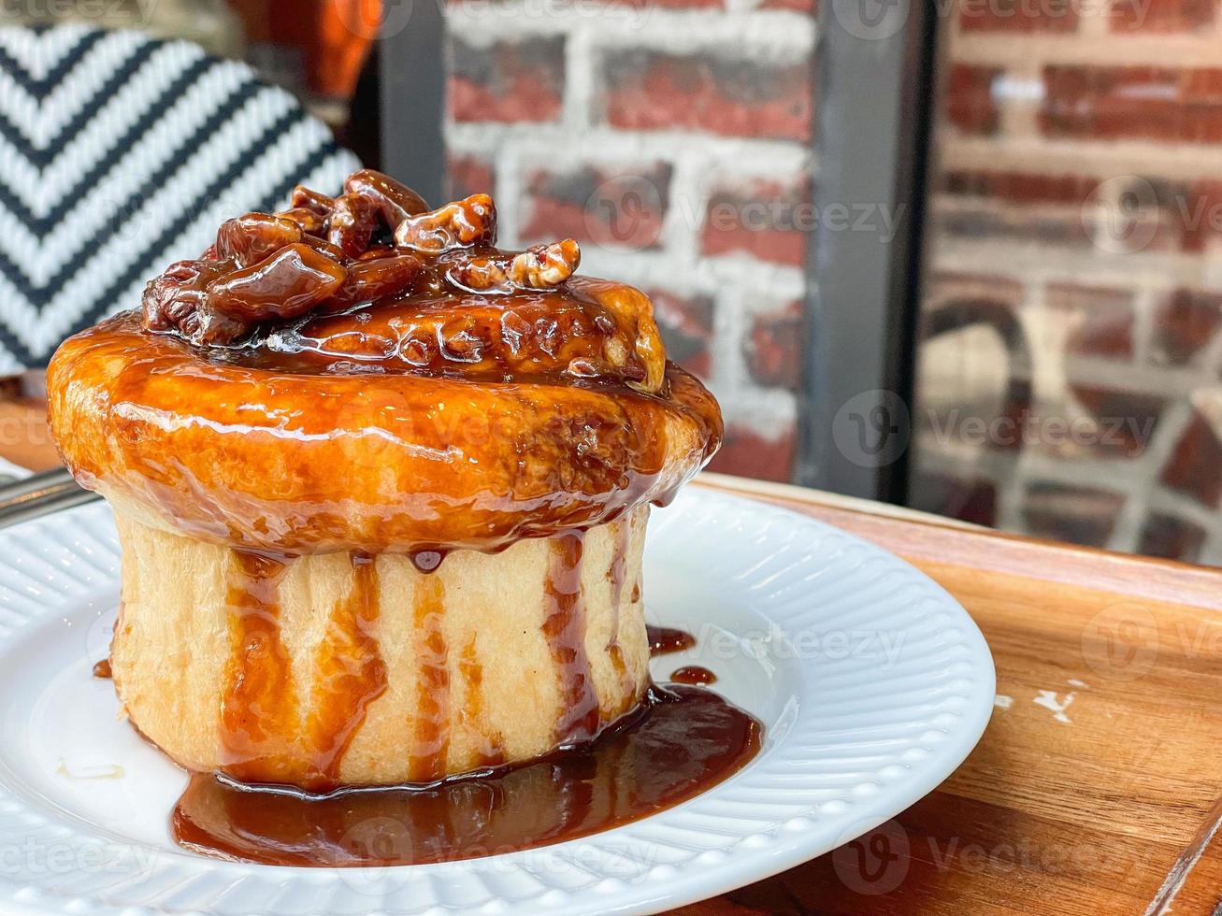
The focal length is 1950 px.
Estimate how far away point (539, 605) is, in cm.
30.4
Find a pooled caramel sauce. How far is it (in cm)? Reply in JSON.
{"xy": [485, 799], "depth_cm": 28.9}
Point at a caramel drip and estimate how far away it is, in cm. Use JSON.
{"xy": [257, 678], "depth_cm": 29.4}
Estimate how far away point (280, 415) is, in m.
0.270
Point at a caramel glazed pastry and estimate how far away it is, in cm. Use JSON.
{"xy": [375, 489], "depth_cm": 27.0}
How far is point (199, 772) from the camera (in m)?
0.297
